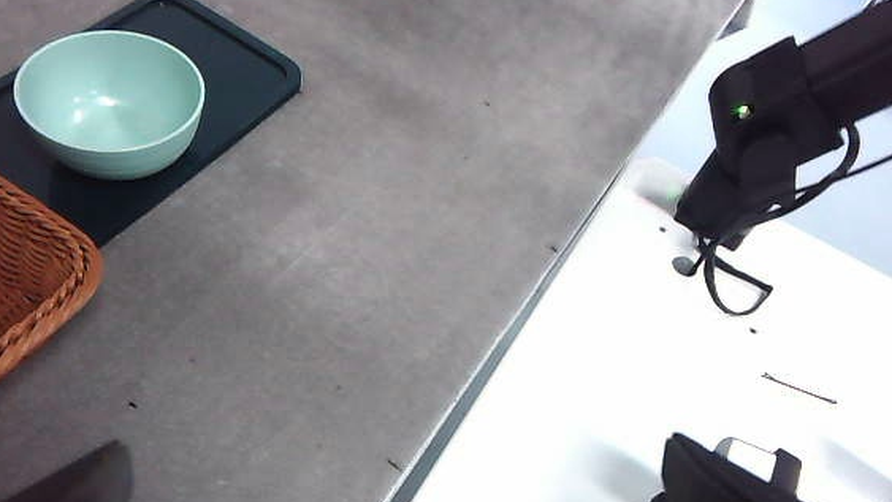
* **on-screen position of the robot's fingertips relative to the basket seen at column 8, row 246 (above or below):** below
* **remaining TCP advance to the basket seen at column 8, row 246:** 30.7 cm
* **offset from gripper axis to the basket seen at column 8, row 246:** 23.5 cm left and 5.8 cm down
